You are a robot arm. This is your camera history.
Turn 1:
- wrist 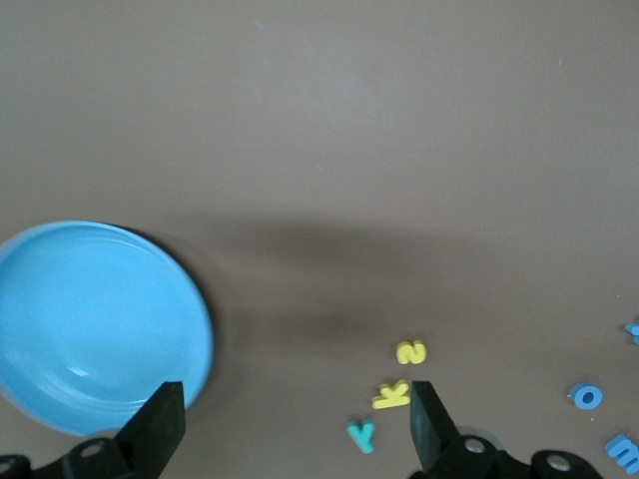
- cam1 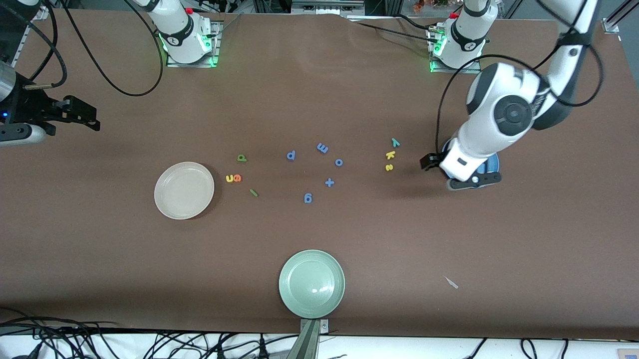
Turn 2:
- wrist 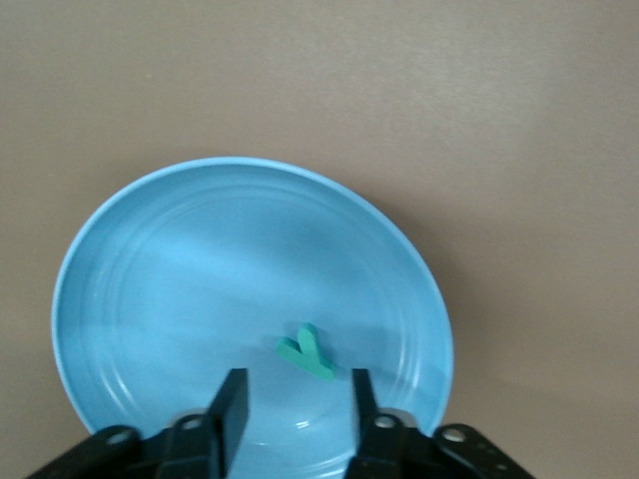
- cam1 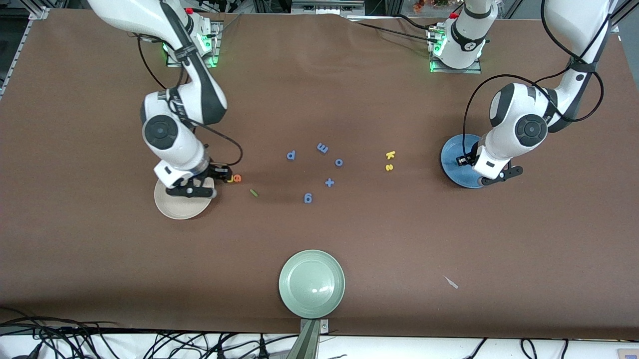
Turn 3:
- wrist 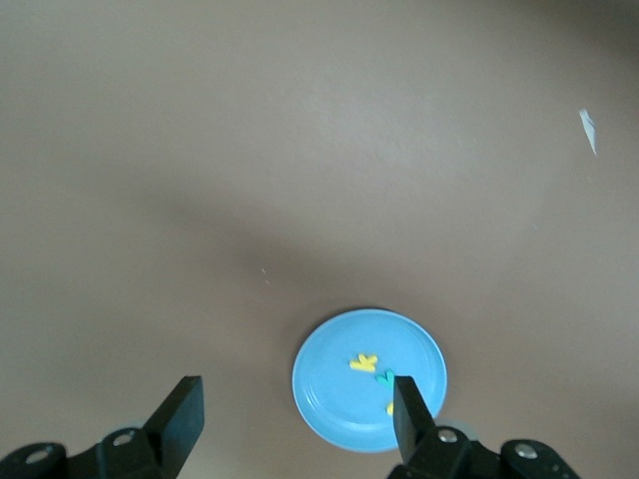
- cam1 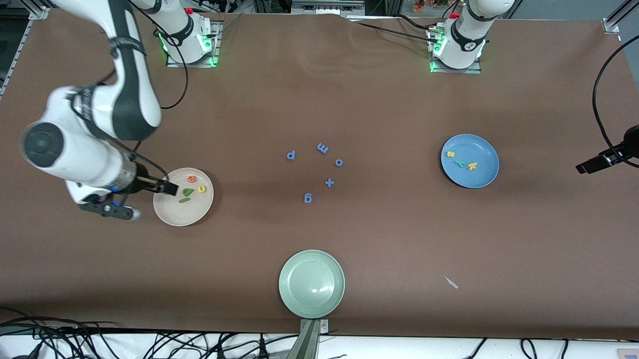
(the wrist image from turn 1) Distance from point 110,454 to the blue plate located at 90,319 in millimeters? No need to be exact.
287 mm or so.
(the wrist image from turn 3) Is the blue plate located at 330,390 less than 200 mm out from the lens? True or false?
False
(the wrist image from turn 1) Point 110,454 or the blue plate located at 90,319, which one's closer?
Point 110,454 is nearer.
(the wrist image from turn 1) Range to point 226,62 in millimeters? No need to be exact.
Its depth is about 303 mm.
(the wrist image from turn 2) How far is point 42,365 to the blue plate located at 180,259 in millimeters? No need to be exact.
roughly 120 mm
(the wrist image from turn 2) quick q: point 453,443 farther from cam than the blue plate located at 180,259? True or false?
False
